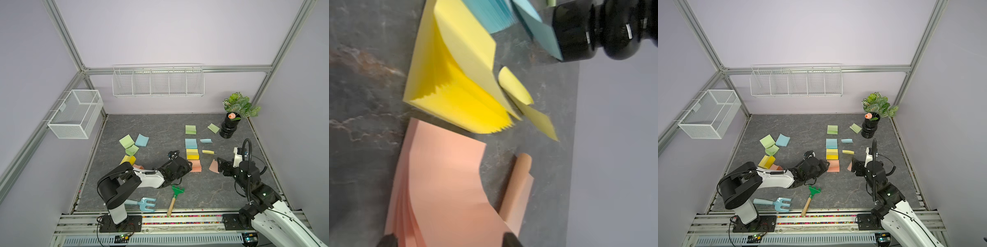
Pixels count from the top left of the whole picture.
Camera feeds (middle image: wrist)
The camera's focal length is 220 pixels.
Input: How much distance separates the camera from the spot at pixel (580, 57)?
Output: It's about 39.7 cm away.
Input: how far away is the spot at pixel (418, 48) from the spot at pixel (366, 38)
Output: That's roughly 3.2 cm.
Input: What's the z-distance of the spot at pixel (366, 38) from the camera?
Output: Estimated at 10.0 cm.
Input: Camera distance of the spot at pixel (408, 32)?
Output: Maybe 12.4 cm.
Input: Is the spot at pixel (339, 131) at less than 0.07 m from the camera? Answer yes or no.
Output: No
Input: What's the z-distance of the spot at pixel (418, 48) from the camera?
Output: That's 12.6 cm.
